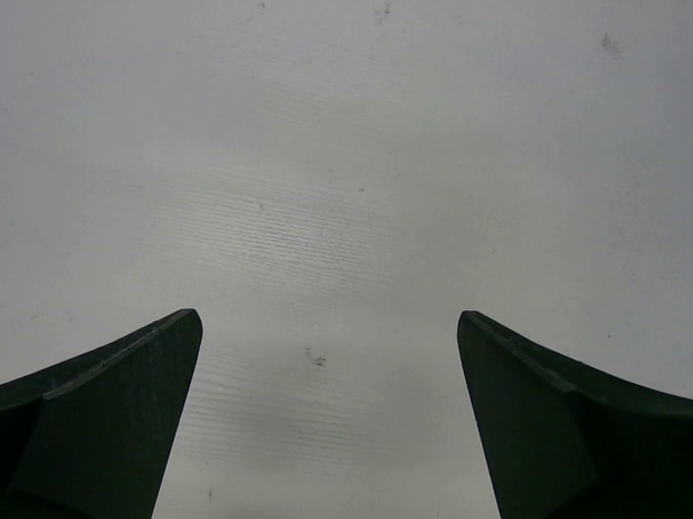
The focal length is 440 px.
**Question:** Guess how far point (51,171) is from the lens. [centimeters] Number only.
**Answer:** 29.7

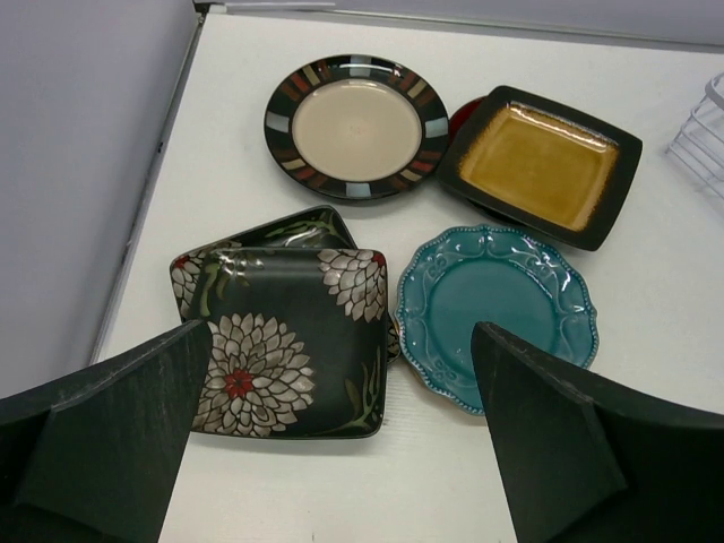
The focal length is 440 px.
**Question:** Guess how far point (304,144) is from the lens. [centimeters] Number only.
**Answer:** 52.8

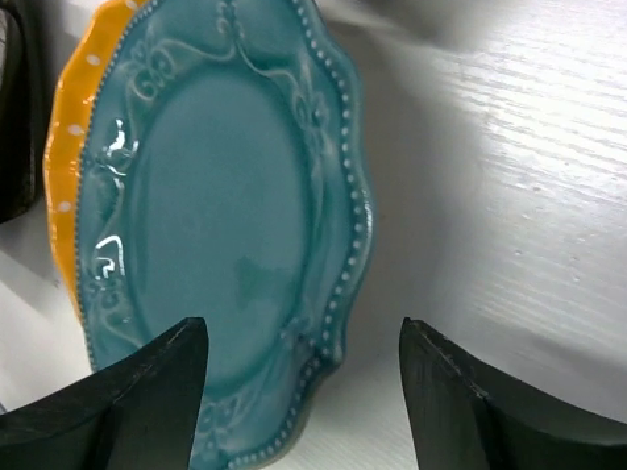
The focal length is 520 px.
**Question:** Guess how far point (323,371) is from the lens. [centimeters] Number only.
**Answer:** 14.8

